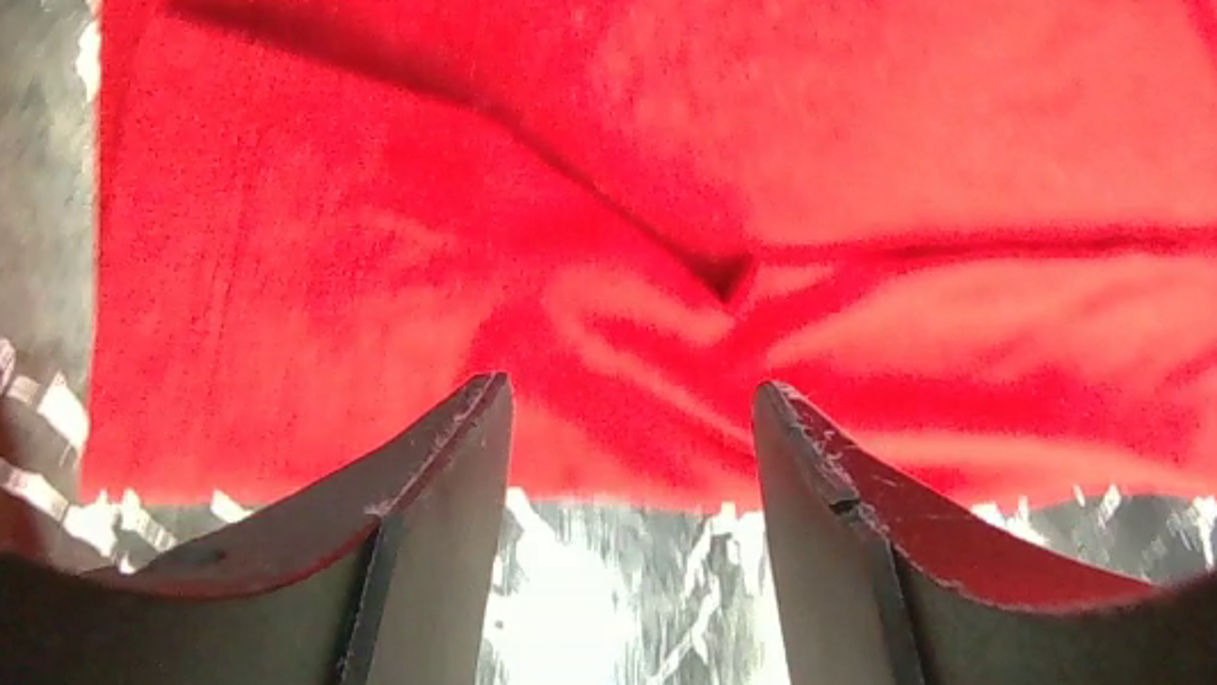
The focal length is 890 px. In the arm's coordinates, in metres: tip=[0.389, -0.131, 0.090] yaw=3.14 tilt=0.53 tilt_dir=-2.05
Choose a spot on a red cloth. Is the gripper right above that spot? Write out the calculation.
Red cloth: pixel (651, 71)
Where the gripper would land: (551, 243)
Gap right in the image ≈ 0.024 m
Gap up in the image ≈ 0.041 m
Image right, in the arm's axes = (cos(yaw), sin(yaw)) = (cos(3.14), sin(3.14)) = (-1.000, 0.002)
Image up, in the arm's axes = (-sin(yaw), cos(yaw)) = (-0.002, -1.000)
Move = gap right · image right + gap up · image up = 0.024 · (-1.000, 0.002) + 0.041 · (-0.002, -1.000) = (-0.024, -0.041) m
New position = tip + move = (0.389, -0.131) + (-0.024, -0.041) = (0.365, -0.172) m
Distance to move = √((-0.024)² + (-0.041)²) = 0.048 m
Lined up (within 0.02 m)? 0.048 ≥ 0.02, so no
